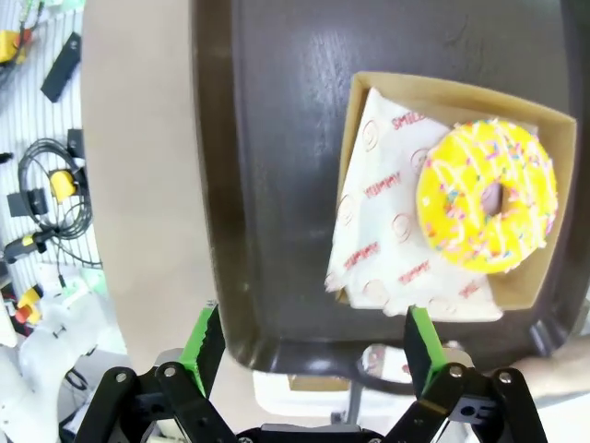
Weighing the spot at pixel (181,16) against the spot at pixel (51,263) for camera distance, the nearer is the spot at pixel (181,16).
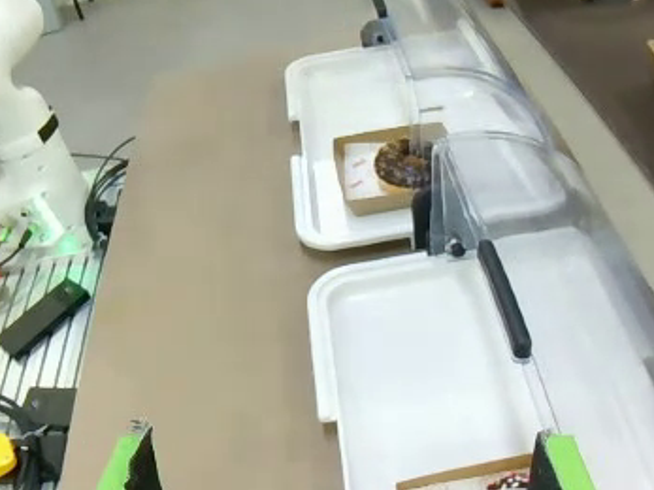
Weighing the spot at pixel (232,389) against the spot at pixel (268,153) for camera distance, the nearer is the spot at pixel (232,389).
